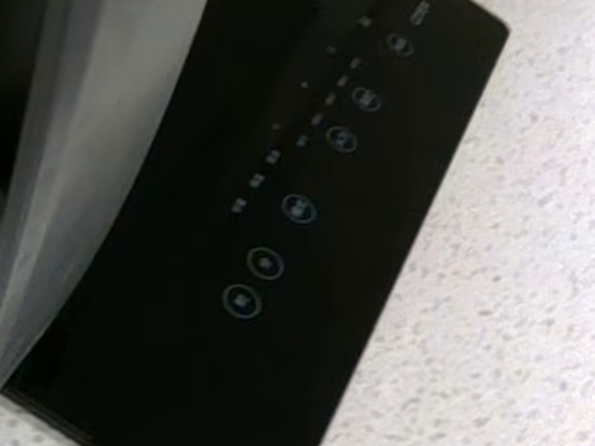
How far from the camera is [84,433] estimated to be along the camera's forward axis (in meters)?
0.261

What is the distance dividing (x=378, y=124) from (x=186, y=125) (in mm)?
87

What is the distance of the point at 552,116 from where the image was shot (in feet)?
1.503

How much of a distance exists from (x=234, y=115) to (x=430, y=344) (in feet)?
0.357

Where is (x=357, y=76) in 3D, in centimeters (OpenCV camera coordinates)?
(2.5, -6.1, 40.1)

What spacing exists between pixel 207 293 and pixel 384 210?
0.088 m

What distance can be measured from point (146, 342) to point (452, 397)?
11.1 centimetres

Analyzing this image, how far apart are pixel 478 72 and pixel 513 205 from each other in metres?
0.071

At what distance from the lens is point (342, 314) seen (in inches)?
12.89

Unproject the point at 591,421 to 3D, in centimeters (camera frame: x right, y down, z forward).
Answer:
(10.8, 7.3, 35.5)

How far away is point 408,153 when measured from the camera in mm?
388

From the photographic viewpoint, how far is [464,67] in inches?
17.26

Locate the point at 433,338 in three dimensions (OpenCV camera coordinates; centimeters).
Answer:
(4.8, 4.1, 34.3)

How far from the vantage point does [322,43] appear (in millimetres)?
402

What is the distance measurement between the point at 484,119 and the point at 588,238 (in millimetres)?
69

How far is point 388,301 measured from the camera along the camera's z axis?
34.3 cm

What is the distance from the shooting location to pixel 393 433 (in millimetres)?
312

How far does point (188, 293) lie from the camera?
11.95 inches
